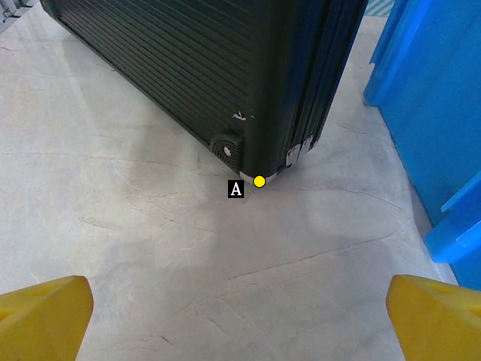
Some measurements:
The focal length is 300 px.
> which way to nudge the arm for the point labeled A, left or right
right
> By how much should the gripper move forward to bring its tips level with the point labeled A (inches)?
3.3 in
